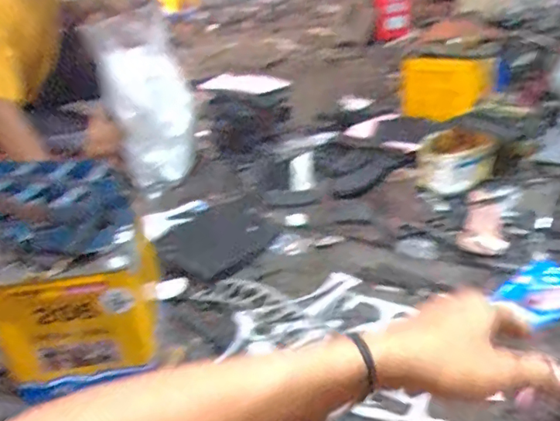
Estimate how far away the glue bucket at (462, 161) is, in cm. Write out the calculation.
Opposite edges: (415, 160), (495, 160)
Real size ≈ 20.9 cm
Size in the image = 495 - 415 = 80 px
Focal length ≈ 520 px
Distance = focal length * real size / size in the image = 520 * 20.9 / 80 = 135.8 cm
